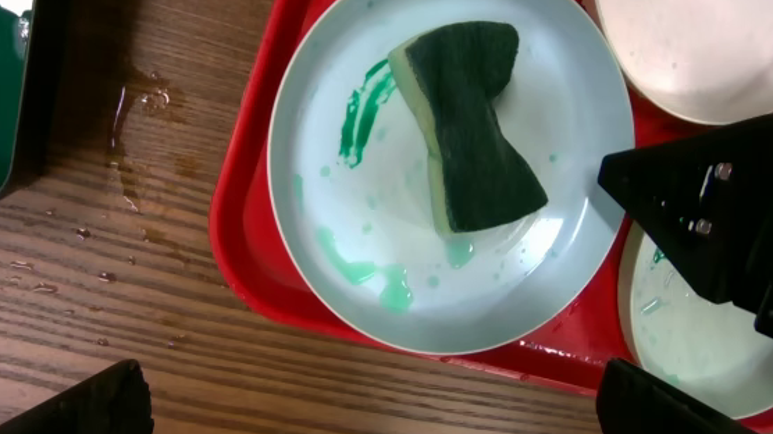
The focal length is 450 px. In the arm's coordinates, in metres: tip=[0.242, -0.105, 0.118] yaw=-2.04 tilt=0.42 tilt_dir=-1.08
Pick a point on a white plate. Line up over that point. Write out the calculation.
White plate: pixel (369, 251)
Going straight down, the gripper lands at: (310, 268)
Gap right in the picture ≈ 0.029 m
Gap up in the picture ≈ 0.006 m
Picture right, in the arm's axes = (cos(yaw), sin(yaw)) = (cos(-2.04), sin(-2.04)) = (-0.452, -0.892)
Picture up, in the arm's axes = (-sin(yaw), cos(yaw)) = (0.892, -0.452)
Move = gap right × picture right + gap up × picture up = 0.029 × (-0.452, -0.892) + 0.006 × (0.892, -0.452) = (-0.008, -0.029) m
Target = tip + move = (0.242, -0.105) + (-0.008, -0.029) = (0.234, -0.134) m
Distance to move = √((-0.008)² + (-0.029)²) = 0.030 m
Lined up already (within 0.02 m)? 0.030 ≥ 0.02, so no
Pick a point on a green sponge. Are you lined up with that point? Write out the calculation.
Green sponge: pixel (452, 64)
Going straight down, the gripper lands at: (310, 268)
Gap right in the picture ≈ 0.059 m
Gap up in the picture ≈ 0.090 m
Picture right, in the arm's axes = (cos(yaw), sin(yaw)) = (cos(-2.04), sin(-2.04)) = (-0.452, -0.892)
Picture up, in the arm's axes = (-sin(yaw), cos(yaw)) = (0.892, -0.452)
Move = gap right × picture right + gap up × picture up = 0.059 × (-0.452, -0.892) + 0.090 × (0.892, -0.452) = (0.054, -0.093) m
Target = tip + move = (0.242, -0.105) + (0.054, -0.093) = (0.296, -0.198) m
Distance to move = √(0.054² + (-0.093)²) = 0.108 m
Lined up (within 0.02 m)? 0.108 ≥ 0.02, so no
